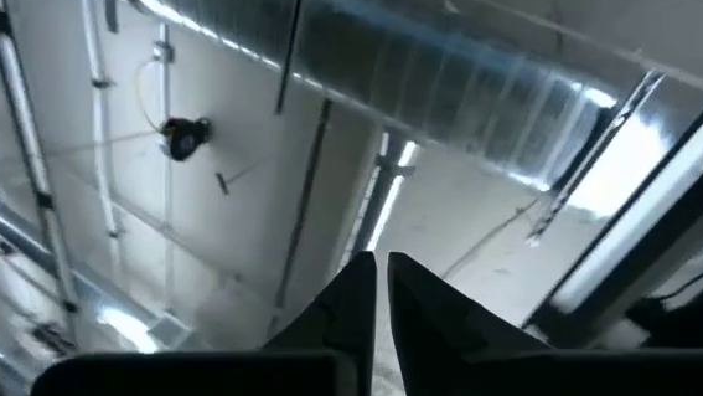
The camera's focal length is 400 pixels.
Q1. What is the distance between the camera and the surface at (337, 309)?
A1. It's about 2.8 in away.

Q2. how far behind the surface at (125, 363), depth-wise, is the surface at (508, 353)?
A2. My estimate is 0.9 in.

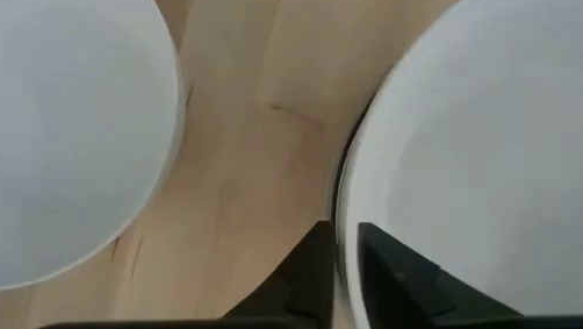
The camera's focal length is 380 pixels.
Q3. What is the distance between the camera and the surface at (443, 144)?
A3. It's about 5.1 in away.

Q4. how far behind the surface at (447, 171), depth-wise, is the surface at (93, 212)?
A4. My estimate is 2.8 in.

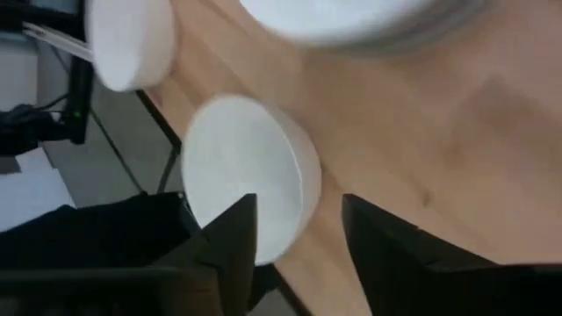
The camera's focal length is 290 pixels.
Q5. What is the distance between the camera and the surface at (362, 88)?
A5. It's about 9.3 in away.

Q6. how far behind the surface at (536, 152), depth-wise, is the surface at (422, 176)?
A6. My estimate is 1.7 in.

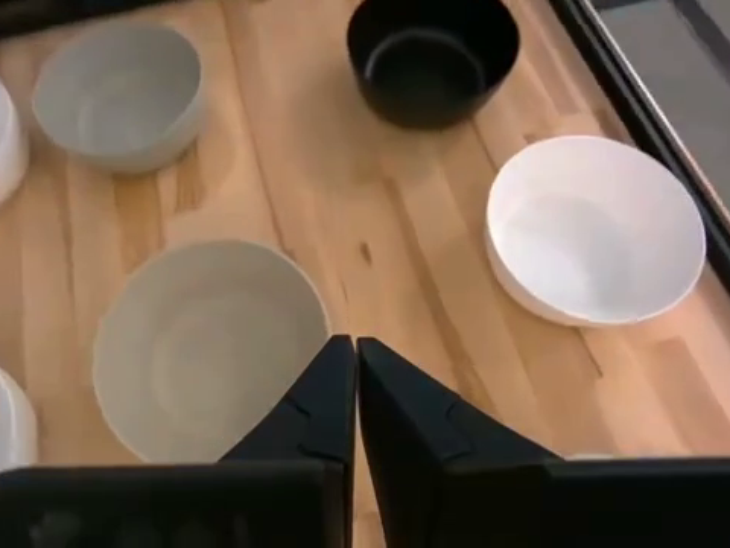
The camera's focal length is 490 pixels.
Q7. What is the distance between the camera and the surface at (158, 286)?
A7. It's about 14.7 in away.

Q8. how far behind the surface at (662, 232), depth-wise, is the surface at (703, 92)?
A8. My estimate is 48.6 in.

